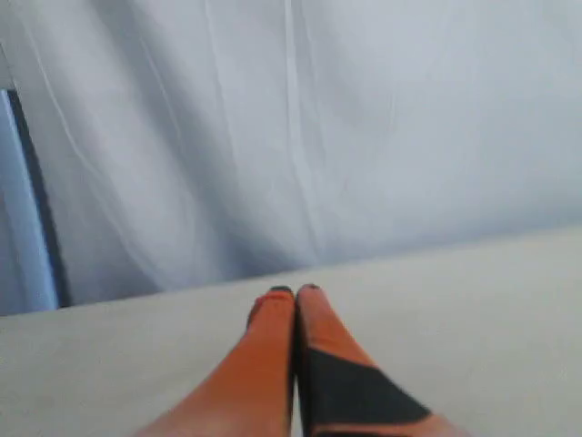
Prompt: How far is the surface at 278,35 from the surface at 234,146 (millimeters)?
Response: 177

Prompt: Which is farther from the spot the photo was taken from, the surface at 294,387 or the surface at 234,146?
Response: surface at 234,146

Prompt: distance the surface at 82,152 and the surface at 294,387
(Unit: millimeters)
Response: 666

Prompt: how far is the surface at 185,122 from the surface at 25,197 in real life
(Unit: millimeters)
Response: 265

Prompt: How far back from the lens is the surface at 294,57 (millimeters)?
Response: 670

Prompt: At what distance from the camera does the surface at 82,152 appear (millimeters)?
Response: 679

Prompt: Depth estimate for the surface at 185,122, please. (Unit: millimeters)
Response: 680

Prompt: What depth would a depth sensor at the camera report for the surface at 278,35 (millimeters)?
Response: 660

